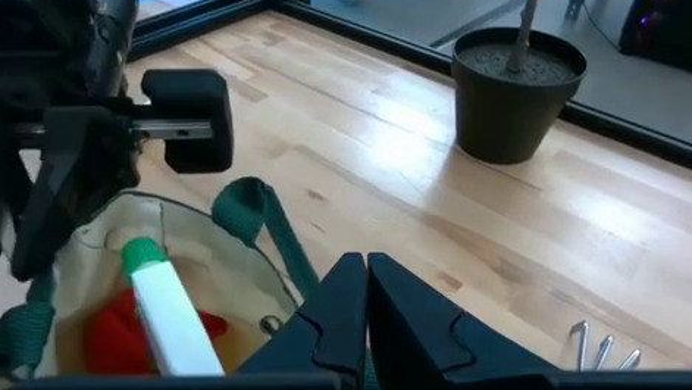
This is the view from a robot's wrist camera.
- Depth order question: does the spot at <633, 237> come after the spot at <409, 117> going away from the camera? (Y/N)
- N
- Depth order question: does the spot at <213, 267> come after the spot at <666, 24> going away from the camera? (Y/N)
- N
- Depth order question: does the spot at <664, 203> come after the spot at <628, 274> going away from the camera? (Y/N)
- Y
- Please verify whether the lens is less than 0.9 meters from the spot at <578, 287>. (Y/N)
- Y
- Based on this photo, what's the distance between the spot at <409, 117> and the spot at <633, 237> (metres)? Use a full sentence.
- Taking depth into account, the spot at <409, 117> and the spot at <633, 237> are 0.249 meters apart.
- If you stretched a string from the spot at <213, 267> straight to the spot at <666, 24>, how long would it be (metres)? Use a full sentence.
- Measured in 3D, the distance from the spot at <213, 267> to the spot at <666, 24> is 2.897 meters.
